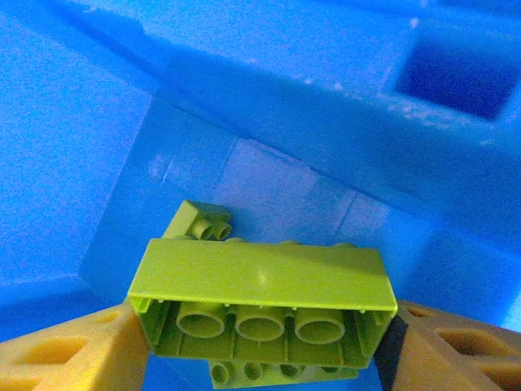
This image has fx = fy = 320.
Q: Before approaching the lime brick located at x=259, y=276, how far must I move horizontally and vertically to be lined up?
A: 0.0 inches left, then 0.8 inches up
